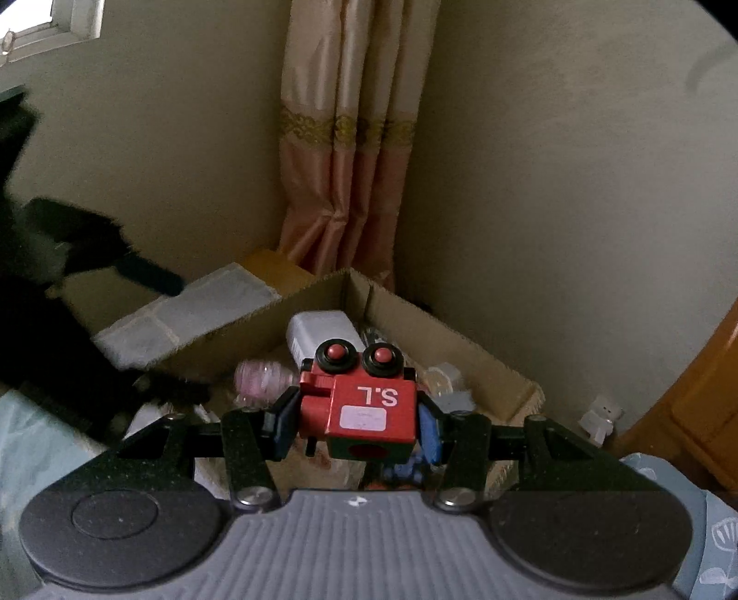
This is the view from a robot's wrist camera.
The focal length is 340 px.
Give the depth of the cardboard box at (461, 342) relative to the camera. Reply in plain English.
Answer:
From the viewpoint of this photo, the cardboard box at (461, 342) is 328 mm away.
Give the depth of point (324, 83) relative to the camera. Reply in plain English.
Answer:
From the viewpoint of this photo, point (324, 83) is 438 mm away.
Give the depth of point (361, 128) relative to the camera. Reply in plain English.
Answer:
From the viewpoint of this photo, point (361, 128) is 520 mm away.
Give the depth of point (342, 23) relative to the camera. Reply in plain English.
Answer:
From the viewpoint of this photo, point (342, 23) is 370 mm away.
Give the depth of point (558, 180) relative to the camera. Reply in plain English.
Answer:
From the viewpoint of this photo, point (558, 180) is 571 mm away.
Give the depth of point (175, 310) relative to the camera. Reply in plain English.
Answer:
From the viewpoint of this photo, point (175, 310) is 384 mm away.
